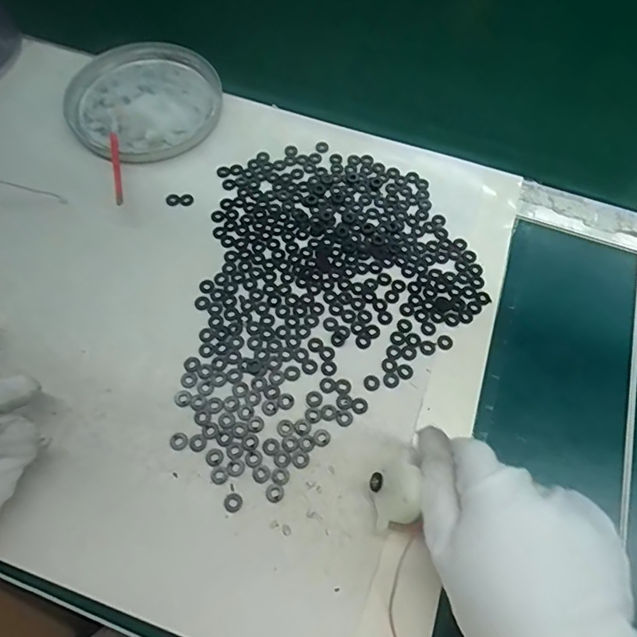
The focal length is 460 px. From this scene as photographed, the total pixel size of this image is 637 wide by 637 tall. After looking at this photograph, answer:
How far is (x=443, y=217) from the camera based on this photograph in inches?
14.38

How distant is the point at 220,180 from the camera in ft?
1.225

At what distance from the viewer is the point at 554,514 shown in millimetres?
217

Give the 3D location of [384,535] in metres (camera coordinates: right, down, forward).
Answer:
(0.038, 0.125, 0.266)

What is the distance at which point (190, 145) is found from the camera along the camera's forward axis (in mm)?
385

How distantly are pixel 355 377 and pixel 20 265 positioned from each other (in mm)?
260

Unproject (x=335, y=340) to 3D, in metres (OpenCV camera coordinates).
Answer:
(0.011, 0.015, 0.318)

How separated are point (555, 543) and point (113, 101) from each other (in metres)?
0.445

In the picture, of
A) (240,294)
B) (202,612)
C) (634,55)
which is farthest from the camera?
(634,55)

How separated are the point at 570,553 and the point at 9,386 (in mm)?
303

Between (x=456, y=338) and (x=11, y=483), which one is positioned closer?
(x=11, y=483)

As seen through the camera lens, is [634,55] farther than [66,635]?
Yes

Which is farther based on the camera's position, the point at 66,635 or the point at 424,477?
the point at 66,635

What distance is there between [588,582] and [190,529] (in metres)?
0.202

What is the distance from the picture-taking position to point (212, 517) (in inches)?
10.56

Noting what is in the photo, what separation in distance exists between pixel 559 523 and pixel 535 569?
0.084ft

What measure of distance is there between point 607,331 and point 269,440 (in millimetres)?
248

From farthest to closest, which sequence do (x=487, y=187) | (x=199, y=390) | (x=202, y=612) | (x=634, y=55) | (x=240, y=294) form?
(x=634, y=55)
(x=487, y=187)
(x=240, y=294)
(x=199, y=390)
(x=202, y=612)

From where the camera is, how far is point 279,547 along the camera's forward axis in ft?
0.863

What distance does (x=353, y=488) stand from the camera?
10.98 inches

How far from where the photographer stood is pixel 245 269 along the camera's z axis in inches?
13.39

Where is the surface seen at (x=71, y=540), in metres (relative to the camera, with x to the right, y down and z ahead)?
(-0.140, 0.126, 0.262)

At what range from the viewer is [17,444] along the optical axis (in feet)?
0.825
